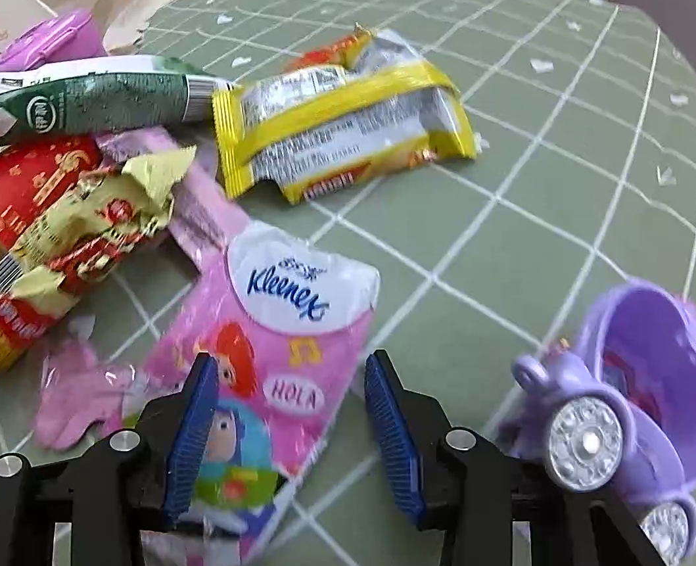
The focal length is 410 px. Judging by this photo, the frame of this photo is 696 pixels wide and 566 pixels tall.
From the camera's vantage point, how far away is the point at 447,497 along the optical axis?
69 mm

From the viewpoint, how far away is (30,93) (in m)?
0.13

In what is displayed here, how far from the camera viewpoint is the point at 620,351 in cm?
10.2

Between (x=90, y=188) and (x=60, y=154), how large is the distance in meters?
0.06

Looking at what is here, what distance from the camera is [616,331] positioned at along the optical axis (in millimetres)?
99

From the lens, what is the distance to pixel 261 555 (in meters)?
0.10

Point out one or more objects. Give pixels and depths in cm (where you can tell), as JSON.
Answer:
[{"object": "gold noodle wrapper", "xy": [73, 255], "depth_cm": 13.3}, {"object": "pink plastic scrap", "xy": [73, 400], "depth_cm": 13.5}, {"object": "green pouch", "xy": [93, 104], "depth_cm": 15.7}, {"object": "yellow wrapper", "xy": [343, 123], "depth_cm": 16.2}, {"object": "purple toy carriage", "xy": [639, 393]}, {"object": "pink Kleenex tissue pack", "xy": [290, 307], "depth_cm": 12.1}]

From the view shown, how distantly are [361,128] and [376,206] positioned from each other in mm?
33

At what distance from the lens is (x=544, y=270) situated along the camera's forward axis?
0.14 meters

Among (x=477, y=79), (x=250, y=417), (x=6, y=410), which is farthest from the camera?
(x=477, y=79)

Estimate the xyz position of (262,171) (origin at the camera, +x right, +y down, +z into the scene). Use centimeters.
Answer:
(-3.6, -4.7, 16.6)

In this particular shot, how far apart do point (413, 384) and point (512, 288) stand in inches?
2.01

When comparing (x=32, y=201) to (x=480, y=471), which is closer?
(x=480, y=471)

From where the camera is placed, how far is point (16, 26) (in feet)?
0.82

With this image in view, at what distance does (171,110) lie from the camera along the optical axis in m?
0.19

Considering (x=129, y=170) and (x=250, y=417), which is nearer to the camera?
(x=250, y=417)

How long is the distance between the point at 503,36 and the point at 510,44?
0.044ft

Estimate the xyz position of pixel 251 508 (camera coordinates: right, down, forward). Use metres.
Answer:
(-0.026, 0.066, 0.103)
